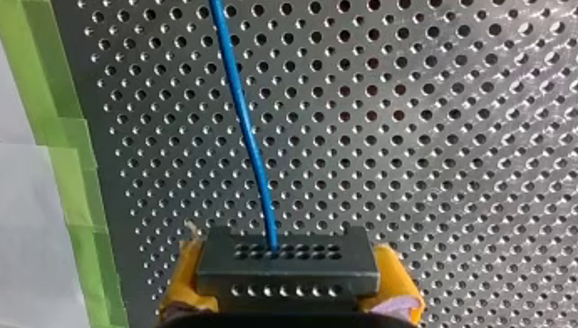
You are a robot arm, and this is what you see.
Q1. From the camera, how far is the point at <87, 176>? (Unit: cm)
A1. 44.3

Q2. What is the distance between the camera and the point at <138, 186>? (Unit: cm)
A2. 44.3

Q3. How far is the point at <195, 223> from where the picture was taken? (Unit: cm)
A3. 45.3

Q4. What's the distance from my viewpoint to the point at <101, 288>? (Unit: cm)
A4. 50.4

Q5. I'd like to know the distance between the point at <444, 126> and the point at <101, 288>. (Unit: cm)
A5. 36.4

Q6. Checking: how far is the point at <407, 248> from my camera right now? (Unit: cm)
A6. 43.6

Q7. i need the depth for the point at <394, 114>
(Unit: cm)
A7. 38.7

